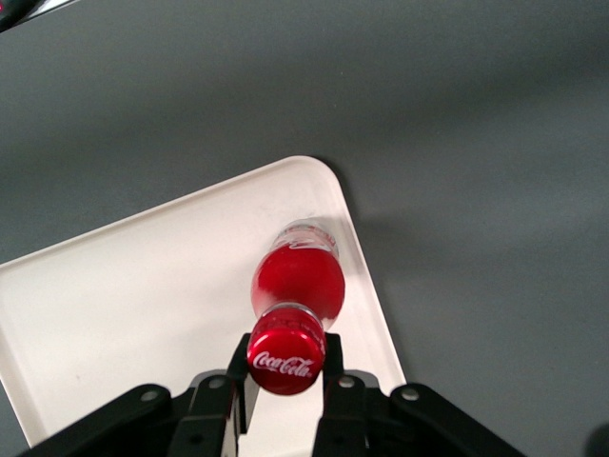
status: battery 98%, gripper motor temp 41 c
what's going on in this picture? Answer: a black gripper is at a coca-cola bottle with a red cap over a white tray on a dark grey surface.
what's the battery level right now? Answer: 98%
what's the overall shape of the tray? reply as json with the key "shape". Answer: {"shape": "rectangle with rounded corners"}
Is the coke bottle seen at (296, 280) out past 31 cm from the camera? True or false? Answer: false
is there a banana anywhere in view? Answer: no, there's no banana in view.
Give the depth of the tray seen at (143, 286) relative to the camera. Answer: ~33.2 cm
